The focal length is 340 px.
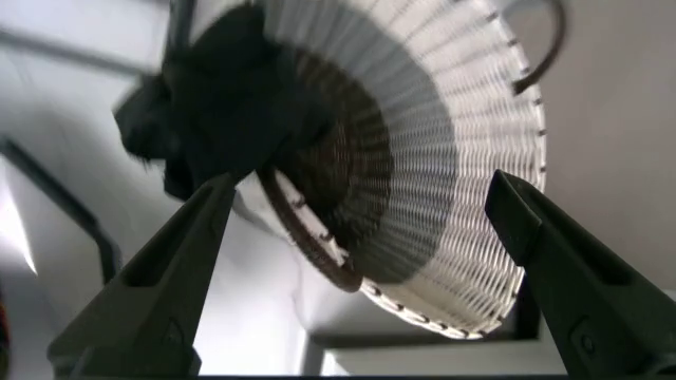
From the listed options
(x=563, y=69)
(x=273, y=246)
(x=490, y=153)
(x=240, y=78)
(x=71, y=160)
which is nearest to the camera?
(x=240, y=78)

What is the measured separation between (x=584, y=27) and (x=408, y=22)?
0.783 m

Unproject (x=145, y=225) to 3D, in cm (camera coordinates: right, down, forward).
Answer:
(-34.9, 6.4, 62.8)

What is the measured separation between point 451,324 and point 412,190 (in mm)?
279

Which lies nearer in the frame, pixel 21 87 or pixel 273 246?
pixel 21 87

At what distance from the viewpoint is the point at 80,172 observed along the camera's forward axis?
57.5cm

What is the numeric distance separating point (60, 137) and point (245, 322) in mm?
483

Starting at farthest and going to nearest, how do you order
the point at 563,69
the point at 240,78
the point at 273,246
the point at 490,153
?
1. the point at 563,69
2. the point at 273,246
3. the point at 490,153
4. the point at 240,78

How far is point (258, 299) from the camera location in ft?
2.414

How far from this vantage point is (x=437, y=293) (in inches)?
19.07

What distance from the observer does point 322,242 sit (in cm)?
27.4

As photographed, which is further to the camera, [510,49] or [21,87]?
[21,87]

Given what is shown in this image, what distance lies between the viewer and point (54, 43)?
549 millimetres

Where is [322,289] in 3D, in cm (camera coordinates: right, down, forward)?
(-2.8, 23.4, 80.9)

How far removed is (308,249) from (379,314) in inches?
28.58

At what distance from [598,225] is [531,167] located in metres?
0.588

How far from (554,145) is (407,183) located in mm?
572

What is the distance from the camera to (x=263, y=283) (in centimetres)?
74.0

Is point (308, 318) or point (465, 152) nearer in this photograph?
point (465, 152)

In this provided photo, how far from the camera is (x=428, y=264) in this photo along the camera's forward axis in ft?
1.782

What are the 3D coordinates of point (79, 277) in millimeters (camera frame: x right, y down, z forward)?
(-442, 149, 586)

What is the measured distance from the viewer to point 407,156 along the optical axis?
63.1 cm

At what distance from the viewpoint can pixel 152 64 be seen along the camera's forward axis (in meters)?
0.615
